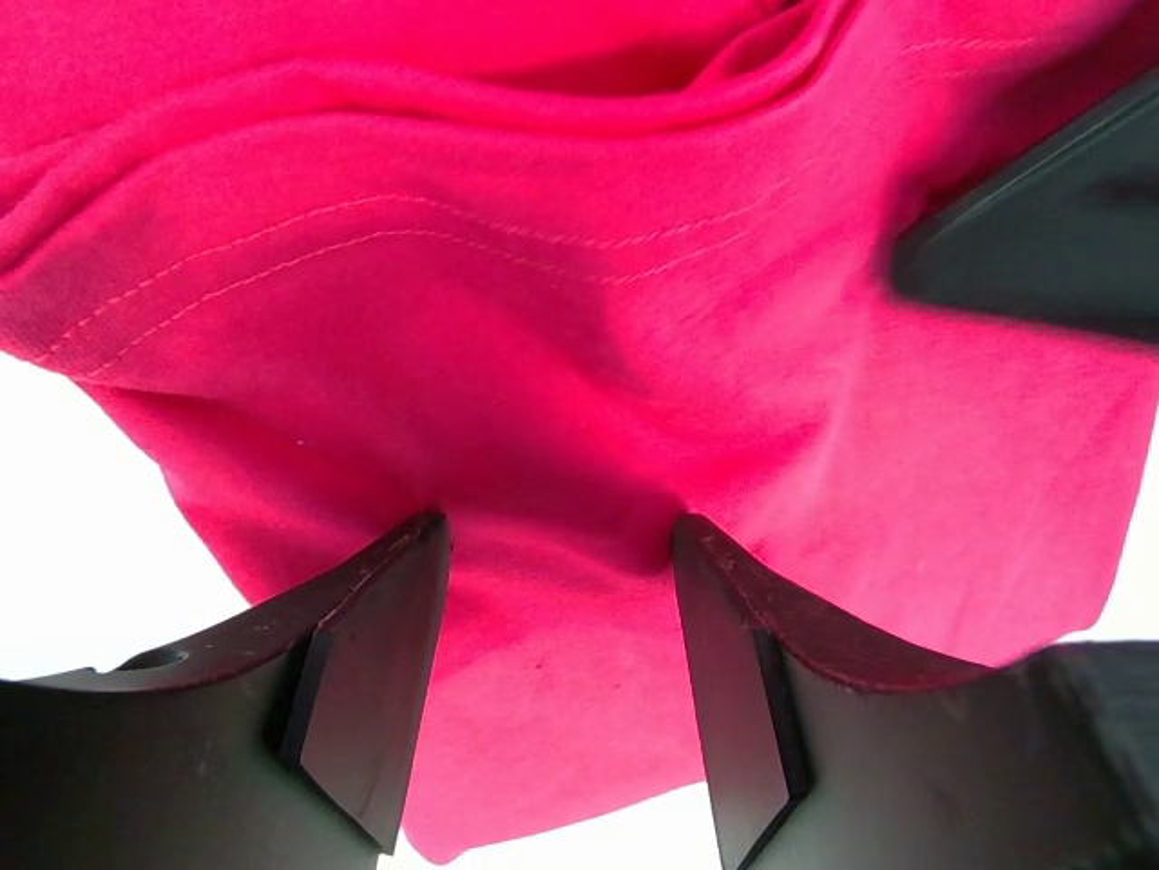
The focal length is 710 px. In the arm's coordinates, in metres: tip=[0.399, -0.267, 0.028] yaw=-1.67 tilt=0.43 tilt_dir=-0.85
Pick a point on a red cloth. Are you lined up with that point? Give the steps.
Red cloth: at (598, 272)
Spot straight below the gripper: (556, 522)
Offset right in the picture ≈ 0.008 m
Offset up in the picture ≈ 0.055 m
Picture right, in the arm's axes = (cos(yaw), sin(yaw)) = (cos(-1.67), sin(-1.67)) = (-0.099, -0.995)
Picture up, in the arm's axes = (-sin(yaw), cos(yaw)) = (0.995, -0.099)
Move = offset right · picture right + offset up · picture up = 0.008 · (-0.099, -0.995) + 0.055 · (0.995, -0.099) = (0.054, -0.013) m
New position = tip + move = (0.399, -0.267) + (0.054, -0.013) = (0.453, -0.280) m
Length of the move = √(0.054² + (-0.013)²) = 0.056 m
Lined up (within 0.02 m)? 0.056 ≥ 0.02, so no
